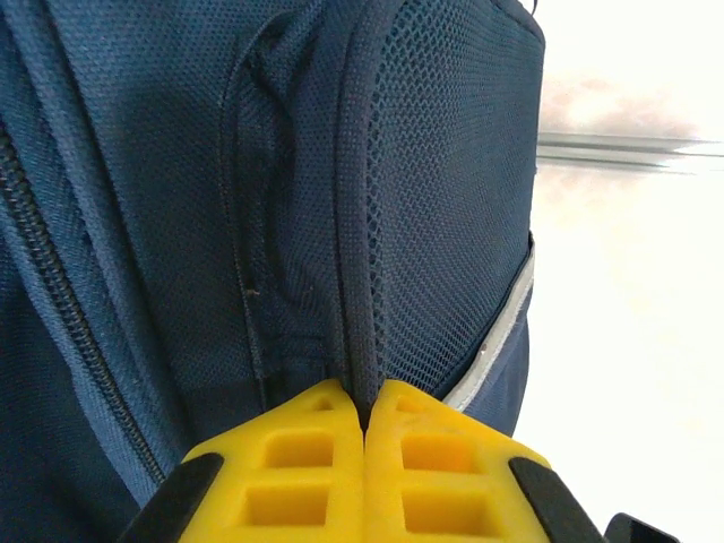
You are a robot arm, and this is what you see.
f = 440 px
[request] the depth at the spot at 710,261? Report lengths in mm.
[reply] 549
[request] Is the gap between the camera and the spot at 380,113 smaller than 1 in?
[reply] No.
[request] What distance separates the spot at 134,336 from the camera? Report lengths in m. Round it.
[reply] 0.10
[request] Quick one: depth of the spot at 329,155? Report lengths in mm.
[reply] 78
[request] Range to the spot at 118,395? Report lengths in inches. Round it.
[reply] 4
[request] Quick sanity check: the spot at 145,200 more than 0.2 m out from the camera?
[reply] No.
